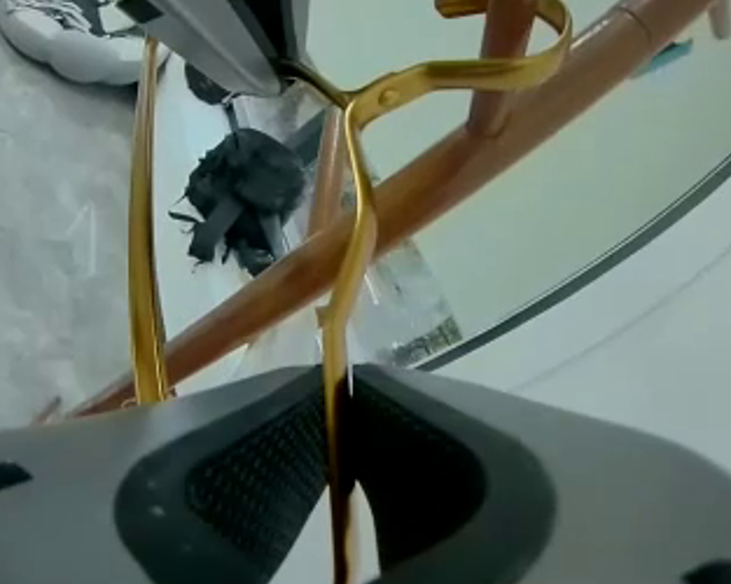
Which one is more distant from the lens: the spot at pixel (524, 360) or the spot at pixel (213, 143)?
spot at pixel (213, 143)
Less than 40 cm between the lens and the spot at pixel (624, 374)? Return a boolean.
False
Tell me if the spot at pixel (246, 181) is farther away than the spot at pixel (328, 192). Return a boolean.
True
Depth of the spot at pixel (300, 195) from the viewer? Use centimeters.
109.6
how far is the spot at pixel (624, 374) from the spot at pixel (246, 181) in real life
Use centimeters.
104.1
